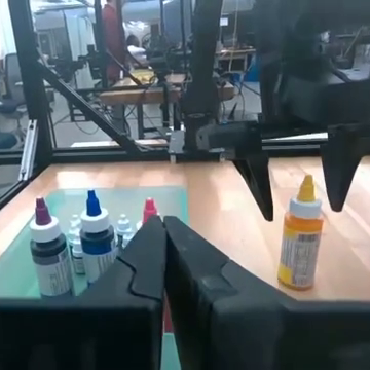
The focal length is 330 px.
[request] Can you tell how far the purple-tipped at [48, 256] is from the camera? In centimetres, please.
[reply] 29.3 cm.
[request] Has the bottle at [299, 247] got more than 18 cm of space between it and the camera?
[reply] Yes.
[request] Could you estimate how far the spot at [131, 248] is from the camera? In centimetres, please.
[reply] 8.1 cm.
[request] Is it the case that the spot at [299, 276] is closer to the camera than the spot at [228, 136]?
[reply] No.
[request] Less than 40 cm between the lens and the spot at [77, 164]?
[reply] No.
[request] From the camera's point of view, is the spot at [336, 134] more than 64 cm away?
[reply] No.
